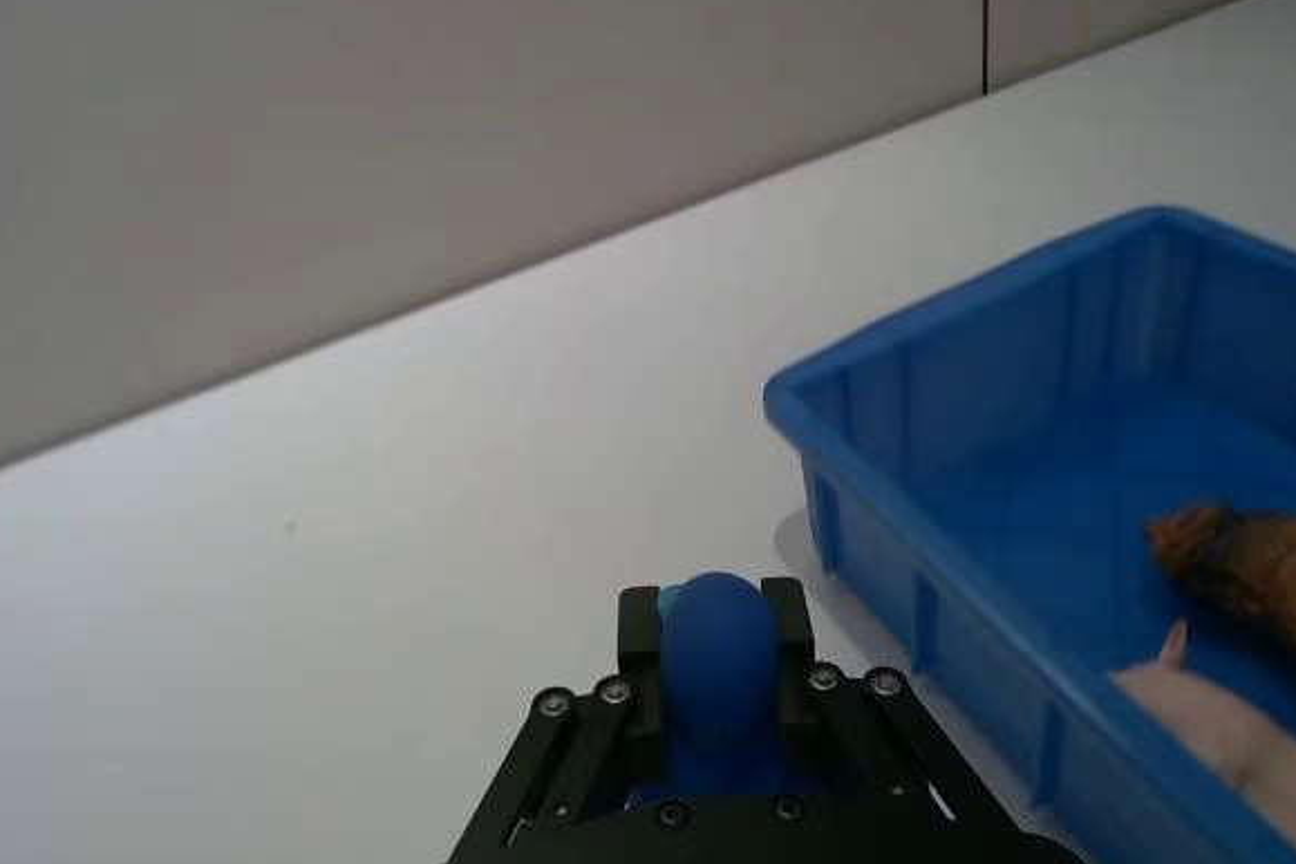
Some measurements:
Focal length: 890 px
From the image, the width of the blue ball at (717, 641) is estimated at 0.020 m.
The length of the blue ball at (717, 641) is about 0.030 m.
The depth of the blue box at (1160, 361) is 0.334 m.
